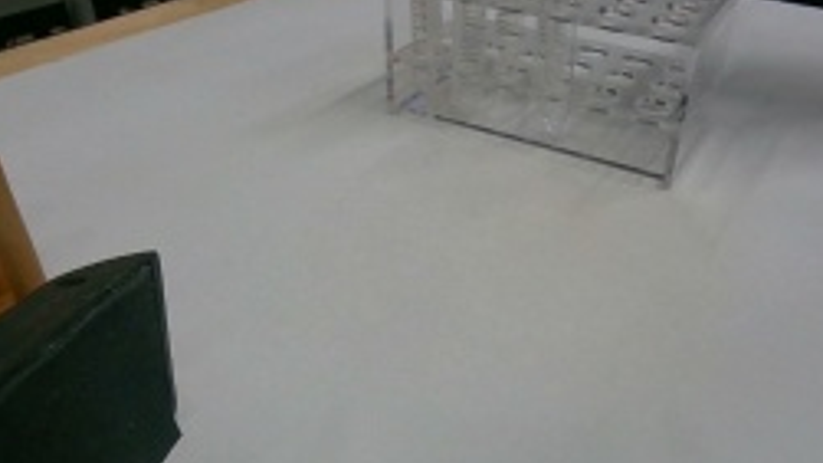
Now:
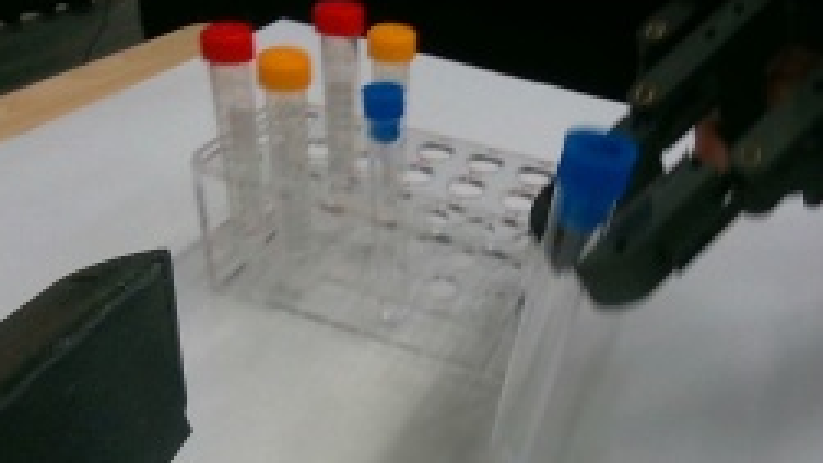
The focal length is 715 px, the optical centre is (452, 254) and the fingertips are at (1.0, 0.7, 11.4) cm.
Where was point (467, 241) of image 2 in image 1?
[635, 32]
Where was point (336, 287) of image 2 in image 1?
[506, 96]
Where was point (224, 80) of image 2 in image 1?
out of view
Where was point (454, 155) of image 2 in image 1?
out of view
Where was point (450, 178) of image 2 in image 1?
out of view
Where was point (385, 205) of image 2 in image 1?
[558, 3]
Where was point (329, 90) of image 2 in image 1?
out of view
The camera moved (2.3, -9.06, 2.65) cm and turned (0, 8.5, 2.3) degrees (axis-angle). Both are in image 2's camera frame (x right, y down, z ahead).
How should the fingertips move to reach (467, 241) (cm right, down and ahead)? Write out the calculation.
In image 1: (635, 32)
Lens distortion: small
Without the rotation = (635, 32) rotated by (0, -8.5, -2.3) degrees = (517, 33)
Disparity in y = 33 − 241 = -208 px
Pixels from centre = 33 − 254 = -221 px
Depth = (focal length × move down − pixels from centre × move ahead) ÷ disparity = (715 × (-9.06) − (-221) × 2.65) ÷ (-208) = (-6477.9 − (-585.65)) ÷ (-208) = -5892.25 ÷ (-208) = 28.3 cm
Right of the camera = (x − centre x) × depth ÷ focal length = (467 − 452) × 28.3 ÷ 715 = 0.6 cm
Down from the camera = (y − centre y) × depth ÷ focal length = (241 − 254) × 28.3 ÷ 715 = -0.5 cm
Offset = (right, down, depth) − fingertips = (0.6, -0.5, 28.3) − (1.0, 0.7, 11.4) = (-0.4, -1.2, 16.9) cm
Between the fingers? no
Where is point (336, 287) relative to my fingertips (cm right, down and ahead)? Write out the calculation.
In image 1: (506, 96)
Lens distortion: small
Without the rotation = (506, 96) rotated by (0, -8.5, -2.3) degrees = (393, 96)
Disparity in y = 96 − 287 = -191 px
Pixels from centre = 96 − 254 = -158 px
Depth = (focal length × move down − pixels from centre × move ahead) ÷ disparity = (715 × (-9.06) − (-158) × 2.65) ÷ (-191) = (-6477.9 − (-418.7)) ÷ (-191) = -6059.2 ÷ (-191) = 31.7 cm
Right of the camera = (x − centre x) × depth ÷ focal length = (336 − 452) × 31.7 ÷ 715 = -5.1 cm
Down from the camera = (y − centre y) × depth ÷ focal length = (287 − 254) × 31.7 ÷ 715 = 1.5 cm
Offset = (right, down, depth) − fingertips = (-5.1, 1.5, 31.7) − (1.0, 0.7, 11.4) = (-6.1, 0.8, 20.3) cm
Between the fingers? no
